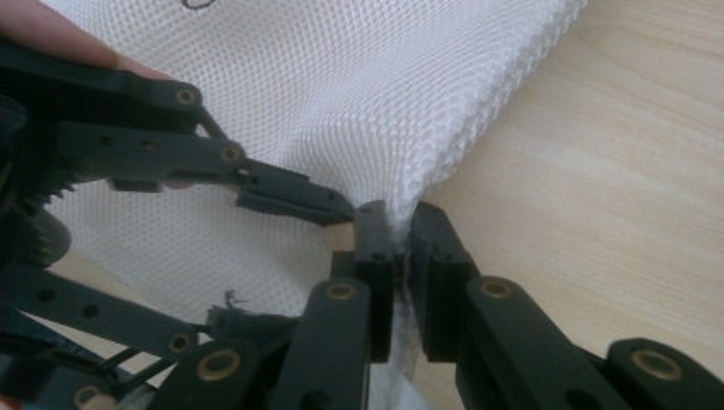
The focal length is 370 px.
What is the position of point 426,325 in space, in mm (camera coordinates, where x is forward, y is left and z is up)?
(78, -14, -26)

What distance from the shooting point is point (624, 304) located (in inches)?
6.82

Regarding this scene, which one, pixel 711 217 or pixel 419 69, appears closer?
pixel 419 69

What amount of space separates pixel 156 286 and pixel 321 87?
13.4 cm

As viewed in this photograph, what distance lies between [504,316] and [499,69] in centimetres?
8.3

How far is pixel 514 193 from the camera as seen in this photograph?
0.18 meters

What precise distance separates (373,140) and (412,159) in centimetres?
1.9

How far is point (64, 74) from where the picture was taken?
116 millimetres

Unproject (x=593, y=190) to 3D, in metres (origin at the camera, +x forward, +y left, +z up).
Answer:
(0.176, -0.111, 0.007)

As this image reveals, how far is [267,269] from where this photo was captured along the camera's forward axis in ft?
0.60

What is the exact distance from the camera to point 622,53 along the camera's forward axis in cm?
17.5

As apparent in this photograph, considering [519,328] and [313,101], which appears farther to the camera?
[313,101]

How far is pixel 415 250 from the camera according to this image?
0.299ft

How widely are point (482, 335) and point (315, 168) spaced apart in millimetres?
108

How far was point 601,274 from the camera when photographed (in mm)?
175

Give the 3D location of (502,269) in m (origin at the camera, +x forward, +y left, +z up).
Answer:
(0.183, -0.070, -0.032)

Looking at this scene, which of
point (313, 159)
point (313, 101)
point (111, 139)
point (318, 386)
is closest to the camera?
point (318, 386)

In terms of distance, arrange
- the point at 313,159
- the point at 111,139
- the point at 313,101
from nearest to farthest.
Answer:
the point at 111,139 < the point at 313,159 < the point at 313,101

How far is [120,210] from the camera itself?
198mm

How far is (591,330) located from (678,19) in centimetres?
15.0

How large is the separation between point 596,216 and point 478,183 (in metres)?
0.06

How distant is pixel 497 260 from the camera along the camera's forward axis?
0.602 ft

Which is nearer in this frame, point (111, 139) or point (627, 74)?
point (111, 139)
